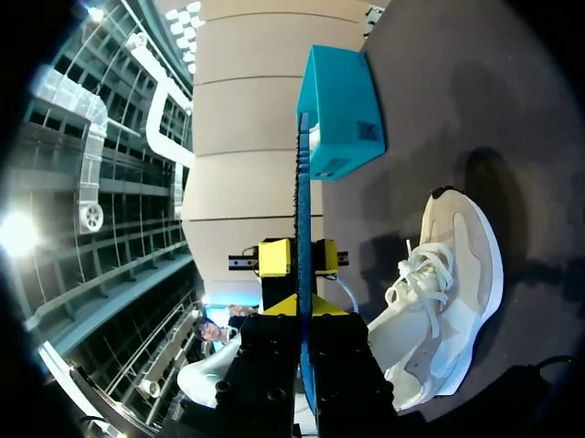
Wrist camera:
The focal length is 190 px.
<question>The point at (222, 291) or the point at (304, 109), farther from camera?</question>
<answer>point at (222, 291)</answer>
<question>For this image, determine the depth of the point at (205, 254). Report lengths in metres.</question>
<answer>1.72</answer>
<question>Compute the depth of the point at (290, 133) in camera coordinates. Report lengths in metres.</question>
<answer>1.78</answer>
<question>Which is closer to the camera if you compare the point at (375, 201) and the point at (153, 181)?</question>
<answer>point at (375, 201)</answer>
